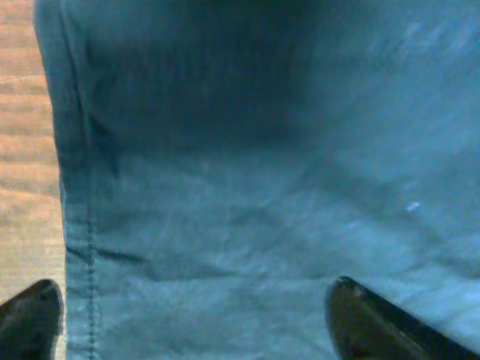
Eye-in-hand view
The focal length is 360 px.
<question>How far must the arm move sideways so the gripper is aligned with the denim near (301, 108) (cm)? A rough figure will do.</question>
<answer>5 cm right, approximately.</answer>
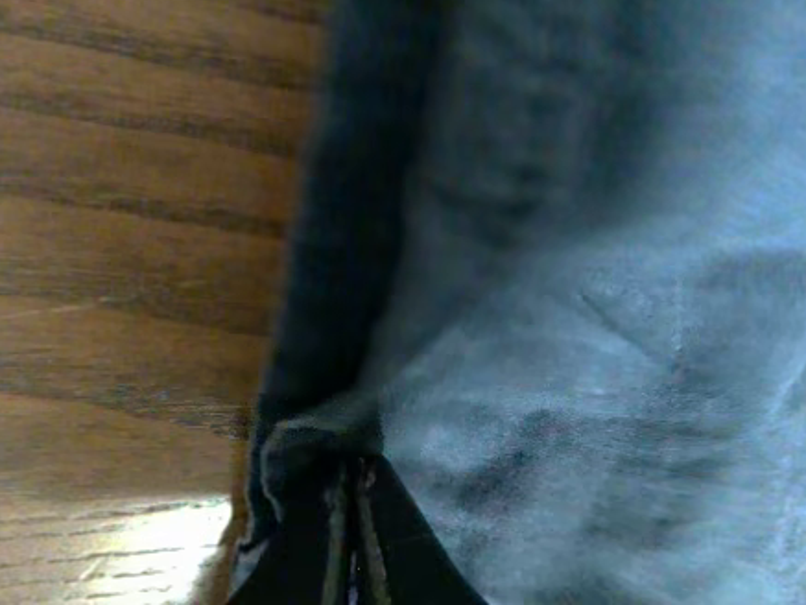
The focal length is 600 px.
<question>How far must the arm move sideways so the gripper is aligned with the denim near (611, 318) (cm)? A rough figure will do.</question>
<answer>4 cm right, approximately.</answer>
